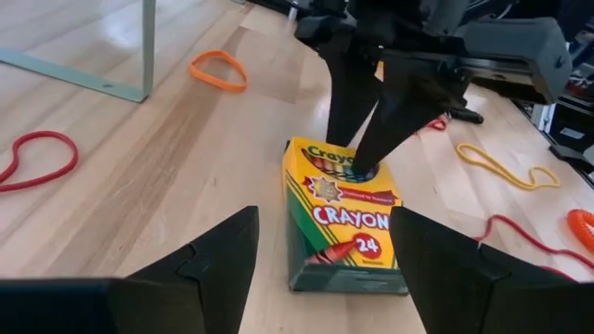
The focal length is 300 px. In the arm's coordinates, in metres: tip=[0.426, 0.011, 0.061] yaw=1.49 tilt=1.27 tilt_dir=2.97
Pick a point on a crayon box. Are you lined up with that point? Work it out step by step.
Crayon box: pixel (341, 202)
Where the gripper would land, going straight down: (286, 307)
Offset right in the picture ~ 0.024 m
Offset up in the picture ~ 0.052 m
Picture right, in the arm's axes = (cos(yaw), sin(yaw)) = (cos(1.49), sin(1.49)) = (0.081, 0.997)
Picture up, in the arm's axes = (-sin(yaw), cos(yaw)) = (-0.997, 0.081)
Move = offset right * picture right + offset up * picture up = 0.024 * (0.081, 0.997) + 0.052 * (-0.997, 0.081) = (-0.050, 0.028) m
New position = tip + move = (0.426, 0.011) + (-0.050, 0.028) = (0.376, 0.039) m
Length of the move = sqrt((-0.050)**2 + 0.028**2) = 0.057 m
Lined up (within 0.02 m)? 0.057 >= 0.02, so no
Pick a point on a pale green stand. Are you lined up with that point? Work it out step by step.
Pale green stand: pixel (15, 58)
Where the gripper would land, going straight down: (286, 307)
Offset right in the picture ~ -0.211 m
Offset up in the picture ~ 0.143 m
Picture right, in the arm's axes = (cos(yaw), sin(yaw)) = (cos(1.49), sin(1.49)) = (0.081, 0.997)
Picture up, in the arm's axes = (-sin(yaw), cos(yaw)) = (-0.997, 0.081)
Move = offset right * picture right + offset up * picture up = -0.211 * (0.081, 0.997) + 0.143 * (-0.997, 0.081) = (-0.160, -0.199) m
New position = tip + move = (0.426, 0.011) + (-0.160, -0.199) = (0.266, -0.188) m
Length of the move = sqrt((-0.160)**2 + (-0.199)**2) = 0.255 m
Lined up (within 0.02 m)? 0.255 >= 0.02, so no
